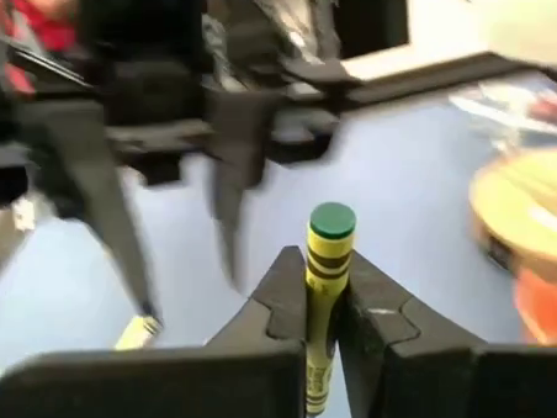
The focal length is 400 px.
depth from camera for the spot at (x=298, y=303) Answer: about 7.4 centimeters
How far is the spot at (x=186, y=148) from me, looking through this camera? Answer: about 18.7 centimeters
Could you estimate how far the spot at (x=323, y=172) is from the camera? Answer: about 48.5 centimeters
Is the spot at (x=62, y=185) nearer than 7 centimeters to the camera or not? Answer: no
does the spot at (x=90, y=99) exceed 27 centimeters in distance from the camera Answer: no
